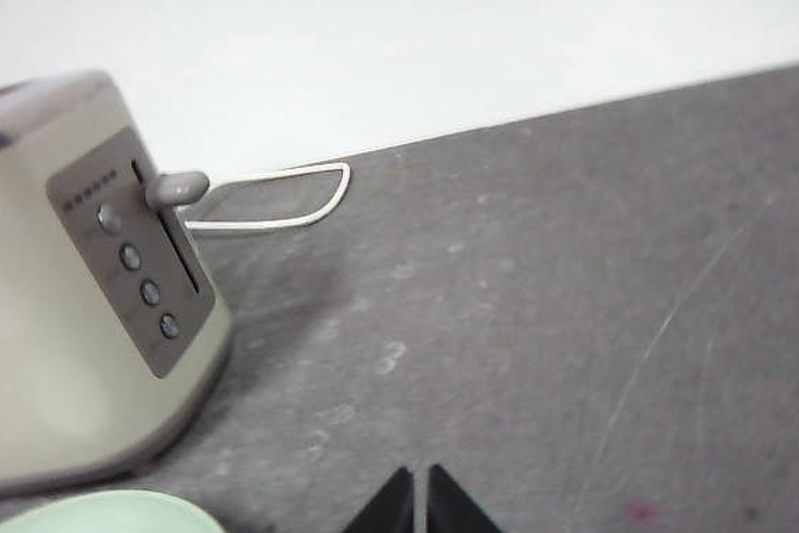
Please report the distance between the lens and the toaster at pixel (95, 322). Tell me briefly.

I'd estimate 295 mm.

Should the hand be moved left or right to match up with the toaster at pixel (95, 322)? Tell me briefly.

My answer: left.

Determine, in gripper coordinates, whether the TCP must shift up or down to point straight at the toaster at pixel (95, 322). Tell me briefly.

Move the gripper down.

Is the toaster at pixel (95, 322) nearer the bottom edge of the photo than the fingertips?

No.

